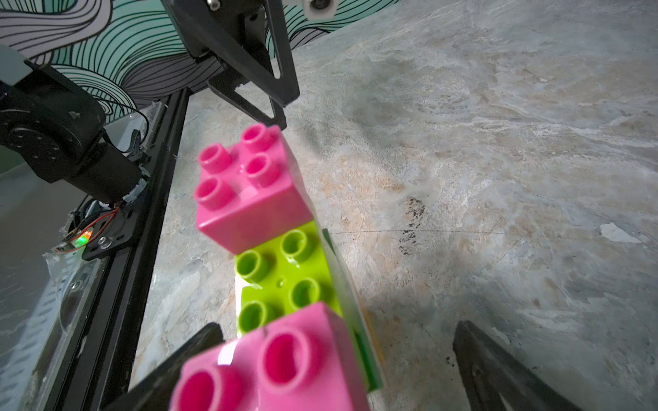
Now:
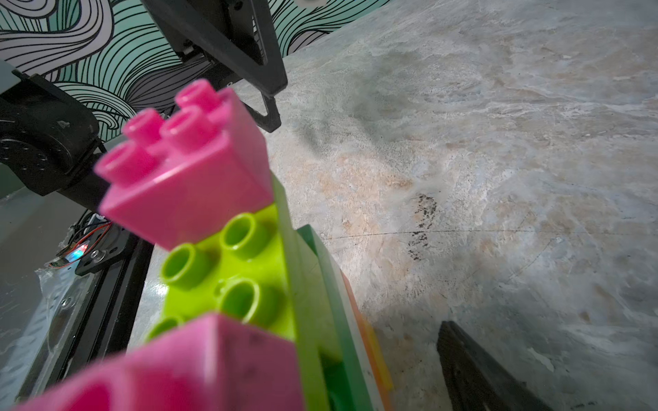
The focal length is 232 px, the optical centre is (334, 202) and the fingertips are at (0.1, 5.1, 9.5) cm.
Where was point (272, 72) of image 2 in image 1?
[285, 83]
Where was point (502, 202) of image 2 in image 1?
[480, 207]
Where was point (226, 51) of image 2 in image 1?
[246, 65]
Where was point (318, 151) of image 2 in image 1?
[318, 152]
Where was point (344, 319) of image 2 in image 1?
[355, 304]
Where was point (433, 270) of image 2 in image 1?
[419, 264]
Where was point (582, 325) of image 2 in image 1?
[533, 309]
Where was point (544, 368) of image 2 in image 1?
[503, 342]
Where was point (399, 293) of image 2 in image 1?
[390, 282]
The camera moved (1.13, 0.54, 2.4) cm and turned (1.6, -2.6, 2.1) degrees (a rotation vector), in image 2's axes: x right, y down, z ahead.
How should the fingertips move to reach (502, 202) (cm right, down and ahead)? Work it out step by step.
Same point in image 1: (480, 207)
Lens distortion: small
Corrected for the turn = (480, 207) rotated by (-1.6, 2.6, -2.1) degrees = (495, 208)
Parallax in x = 495 − 502 = -7 px, too small to triangulate
Depth by eye ≈ 17.4 cm
Right of the camera = (x − centre x) × depth ÷ focal length = (502 − 334) × 17.4 ÷ 232 = 12.6 cm
Down from the camera = (y − centre y) × depth ÷ focal length = (202 − 202) × 17.4 ÷ 232 = 0.0 cm
Offset = (right, down, depth) − fingertips = (12.6, 0.0, 17.4) − (0.1, 5.1, 9.5) = (12.5, -5.1, 7.9) cm
Between the fingers? no
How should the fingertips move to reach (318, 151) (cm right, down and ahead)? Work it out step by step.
Same point in image 1: (318, 152)
Lens distortion: small
Corrected for the turn = (318, 152) rotated by (-1.6, 2.6, -2.1) degrees = (327, 159)
Parallax in x = 327 − 318 = 9 px, too small to triangulate
Depth by eye ≈ 27.7 cm
Right of the camera ≈ -2.0 cm
Down from the camera ≈ -5.6 cm
Offset = (right, down, depth) − fingertips = (-2.0, -5.6, 27.7) − (0.1, 5.1, 9.5) = (-2.1, -10.7, 18.2) cm
Between the fingers? no
